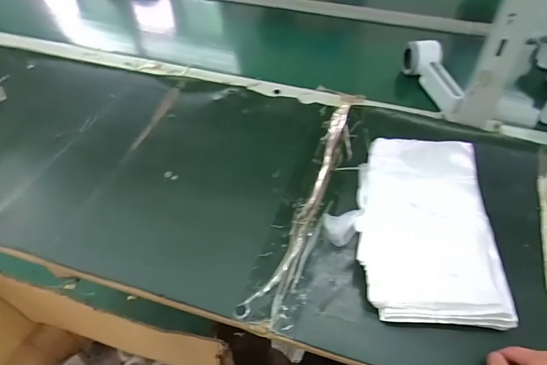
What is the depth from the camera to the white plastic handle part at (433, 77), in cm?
66.0
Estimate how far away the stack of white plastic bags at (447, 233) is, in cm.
47.7
